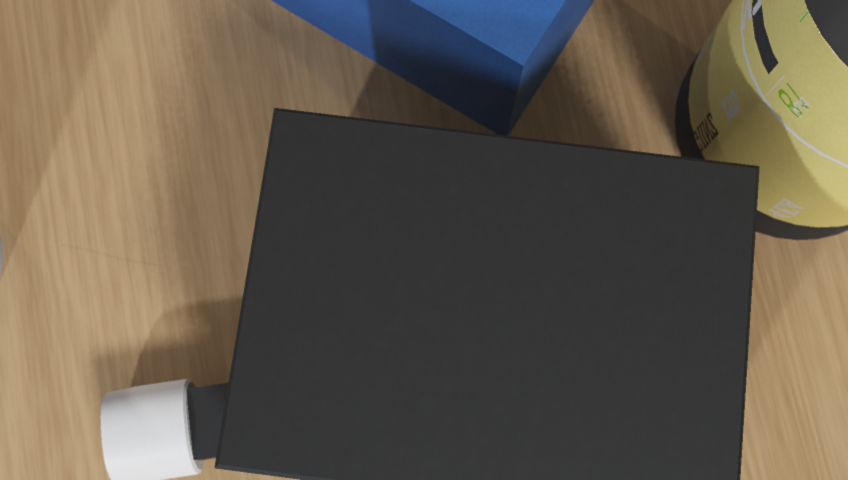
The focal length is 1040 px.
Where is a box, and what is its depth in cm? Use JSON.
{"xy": [489, 309], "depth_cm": 18.9}
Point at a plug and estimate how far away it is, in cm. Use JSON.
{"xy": [161, 429], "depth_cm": 23.2}
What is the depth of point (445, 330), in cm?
18.8
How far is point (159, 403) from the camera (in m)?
0.23
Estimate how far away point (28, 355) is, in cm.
25.5
